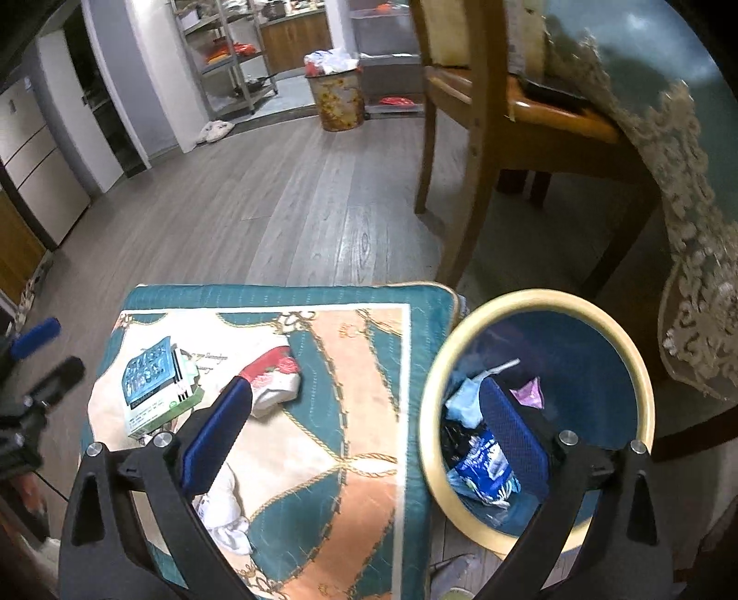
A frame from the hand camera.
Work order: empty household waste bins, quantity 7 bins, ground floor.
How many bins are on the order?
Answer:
7 bins
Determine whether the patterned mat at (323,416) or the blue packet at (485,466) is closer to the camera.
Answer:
the patterned mat
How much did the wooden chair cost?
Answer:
Can't tell from the photo.
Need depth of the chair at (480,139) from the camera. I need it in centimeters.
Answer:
25.9 centimetres
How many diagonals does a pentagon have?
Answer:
A pentagon has five diagonals.
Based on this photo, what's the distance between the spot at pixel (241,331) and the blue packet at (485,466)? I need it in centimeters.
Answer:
36.1 centimetres
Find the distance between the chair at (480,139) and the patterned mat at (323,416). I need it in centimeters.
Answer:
33.4 centimetres
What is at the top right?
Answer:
It is a wooden chair beside a table with a lace-trimmed cloth.
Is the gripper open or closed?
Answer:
The gripper is open, with its jaws apart.
